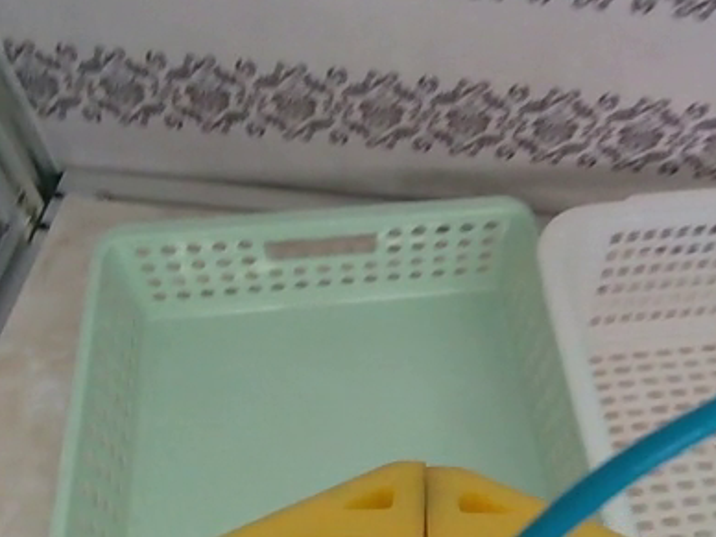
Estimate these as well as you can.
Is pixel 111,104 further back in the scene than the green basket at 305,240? yes
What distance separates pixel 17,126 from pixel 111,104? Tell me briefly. Just about 7.3 cm.
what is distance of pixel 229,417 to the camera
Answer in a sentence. Pixel 229,417 sits about 44.7 cm away.
